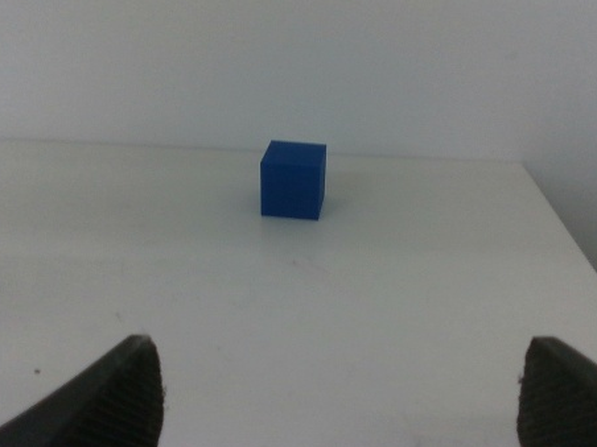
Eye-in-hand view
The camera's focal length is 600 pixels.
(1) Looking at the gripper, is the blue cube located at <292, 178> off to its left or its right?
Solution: Left
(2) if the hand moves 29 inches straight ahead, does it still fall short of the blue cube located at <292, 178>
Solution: No
